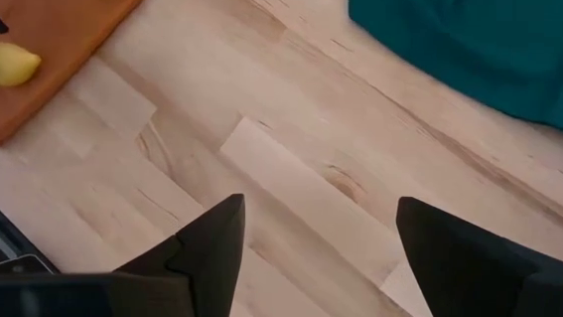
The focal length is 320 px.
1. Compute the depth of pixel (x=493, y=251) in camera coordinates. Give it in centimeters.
about 6.8 cm
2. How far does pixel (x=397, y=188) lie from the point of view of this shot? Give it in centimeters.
about 27.9 cm
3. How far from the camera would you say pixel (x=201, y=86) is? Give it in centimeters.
about 31.9 cm
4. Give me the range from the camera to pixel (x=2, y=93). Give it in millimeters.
about 355 mm
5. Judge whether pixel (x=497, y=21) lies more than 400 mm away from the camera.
no
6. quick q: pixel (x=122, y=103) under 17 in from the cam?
yes
